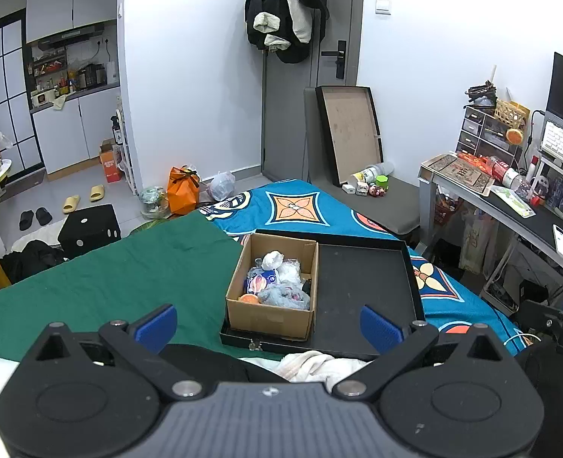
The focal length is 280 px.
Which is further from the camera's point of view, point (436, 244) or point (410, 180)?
point (410, 180)

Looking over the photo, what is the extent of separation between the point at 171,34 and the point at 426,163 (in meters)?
1.442

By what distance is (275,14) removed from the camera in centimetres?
110.2

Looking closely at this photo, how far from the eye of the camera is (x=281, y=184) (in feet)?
3.335

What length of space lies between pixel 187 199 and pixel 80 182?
126.8cm

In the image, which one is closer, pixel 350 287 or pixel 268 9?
pixel 350 287

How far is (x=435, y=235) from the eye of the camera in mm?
1034

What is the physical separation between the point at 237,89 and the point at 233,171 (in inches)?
23.13

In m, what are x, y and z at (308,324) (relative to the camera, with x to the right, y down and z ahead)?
(0.047, 0.161, 0.460)

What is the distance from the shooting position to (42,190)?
1.860 meters

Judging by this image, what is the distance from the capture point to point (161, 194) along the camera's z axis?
1537 millimetres

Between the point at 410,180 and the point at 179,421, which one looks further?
the point at 410,180

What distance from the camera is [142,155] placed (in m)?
1.495

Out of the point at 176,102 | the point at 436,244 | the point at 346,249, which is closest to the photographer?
the point at 346,249

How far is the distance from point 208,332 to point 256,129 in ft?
5.514

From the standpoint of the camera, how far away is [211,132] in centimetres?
170.9

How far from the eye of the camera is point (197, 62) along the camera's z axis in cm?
139.5

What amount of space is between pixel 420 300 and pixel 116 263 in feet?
2.462

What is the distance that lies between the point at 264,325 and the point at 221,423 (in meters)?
0.449

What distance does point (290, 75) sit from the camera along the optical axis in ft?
5.010

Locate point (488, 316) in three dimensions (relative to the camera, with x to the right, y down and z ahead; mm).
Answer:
(515, 209, 529)

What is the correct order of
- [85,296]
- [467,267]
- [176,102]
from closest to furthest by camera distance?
[85,296] < [467,267] < [176,102]

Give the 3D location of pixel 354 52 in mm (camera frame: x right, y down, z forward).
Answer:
(361, -853, 1132)
